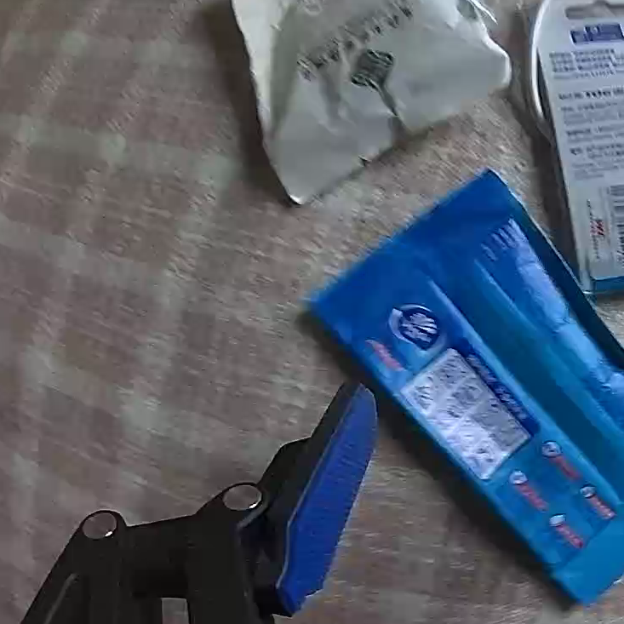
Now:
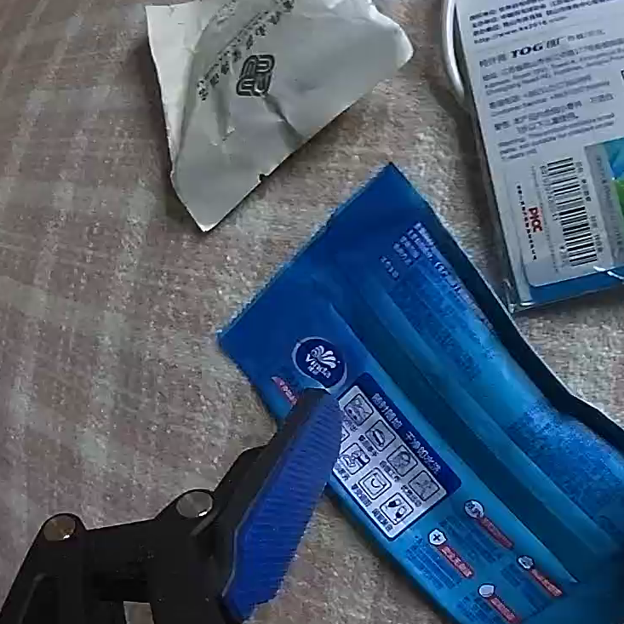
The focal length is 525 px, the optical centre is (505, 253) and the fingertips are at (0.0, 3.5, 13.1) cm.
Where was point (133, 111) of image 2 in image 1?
[202, 74]
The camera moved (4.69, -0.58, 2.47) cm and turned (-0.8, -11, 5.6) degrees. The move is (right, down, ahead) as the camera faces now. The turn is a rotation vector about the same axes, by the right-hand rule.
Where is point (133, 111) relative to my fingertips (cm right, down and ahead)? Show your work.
Match in image 1: (202, 74)
Lens distortion: too large to triangulate
Depth by eye ≈ 13.6 cm
Right of the camera ≈ -12.2 cm
Down from the camera ≈ -4.7 cm
Offset = (right, down, depth) - fingertips = (-12.2, -4.7, 13.6) - (0.0, 3.5, 13.1) = (-12.2, -8.2, 0.5) cm
Is that point where the fingertips would close? no
